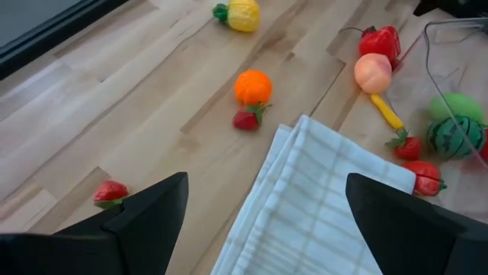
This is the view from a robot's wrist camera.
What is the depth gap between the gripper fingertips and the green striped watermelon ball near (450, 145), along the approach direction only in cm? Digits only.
21.3

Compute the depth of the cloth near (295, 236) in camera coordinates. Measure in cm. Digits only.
26.7

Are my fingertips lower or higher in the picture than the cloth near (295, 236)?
higher

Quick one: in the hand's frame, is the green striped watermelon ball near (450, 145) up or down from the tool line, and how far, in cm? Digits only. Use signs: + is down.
+6.4

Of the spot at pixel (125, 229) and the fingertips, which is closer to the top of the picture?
the fingertips

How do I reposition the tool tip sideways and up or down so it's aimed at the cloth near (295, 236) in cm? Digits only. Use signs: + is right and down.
+4.3, +13.4

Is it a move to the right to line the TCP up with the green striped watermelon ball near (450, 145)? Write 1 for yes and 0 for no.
1

